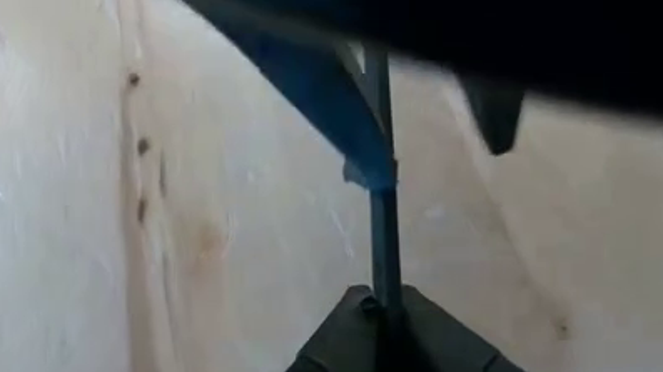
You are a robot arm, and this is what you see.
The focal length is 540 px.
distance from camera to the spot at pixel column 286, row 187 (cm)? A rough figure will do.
roughly 15 cm
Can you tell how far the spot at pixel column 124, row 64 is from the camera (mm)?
roughly 189 mm
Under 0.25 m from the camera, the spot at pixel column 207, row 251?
yes
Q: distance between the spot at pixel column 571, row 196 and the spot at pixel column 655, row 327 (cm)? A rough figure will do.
roughly 3 cm
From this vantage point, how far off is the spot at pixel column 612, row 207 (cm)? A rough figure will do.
roughly 13 cm
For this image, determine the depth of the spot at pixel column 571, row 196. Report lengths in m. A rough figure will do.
roughly 0.13 m
